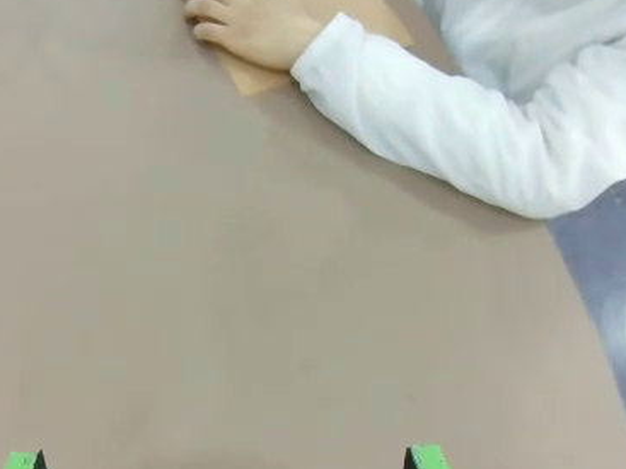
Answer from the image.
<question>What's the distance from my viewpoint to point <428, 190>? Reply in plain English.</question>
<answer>About 22.7 inches.</answer>
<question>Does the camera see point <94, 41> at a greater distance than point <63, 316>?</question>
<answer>yes</answer>
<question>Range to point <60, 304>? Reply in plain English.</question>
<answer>About 18.4 inches.</answer>
